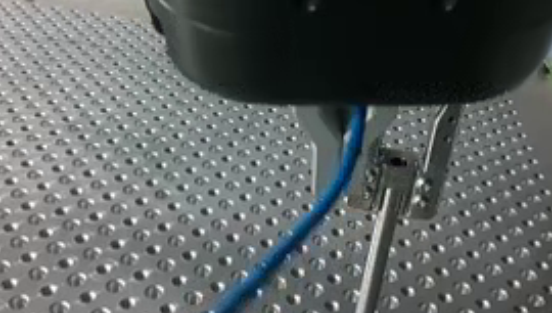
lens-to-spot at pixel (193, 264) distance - 336 mm
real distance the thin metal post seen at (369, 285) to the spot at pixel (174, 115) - 273 mm
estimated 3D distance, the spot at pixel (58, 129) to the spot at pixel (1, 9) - 243 mm
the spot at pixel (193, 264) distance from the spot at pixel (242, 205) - 60 mm
